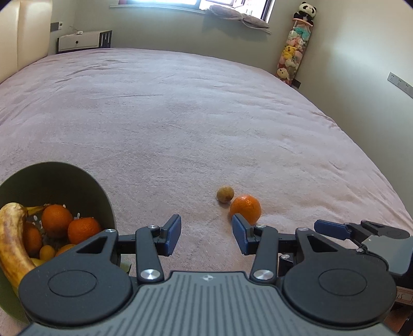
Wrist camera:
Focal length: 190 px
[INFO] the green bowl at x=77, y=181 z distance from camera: 19.6 centimetres
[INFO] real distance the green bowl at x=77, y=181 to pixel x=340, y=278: 25.3 centimetres
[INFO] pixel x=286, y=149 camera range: 47.9 centimetres
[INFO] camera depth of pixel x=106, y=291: 4.7 centimetres
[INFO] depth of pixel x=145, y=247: 8.0 centimetres
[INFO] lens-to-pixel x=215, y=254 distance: 24.1 centimetres
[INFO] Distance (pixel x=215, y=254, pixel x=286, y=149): 35.4 centimetres
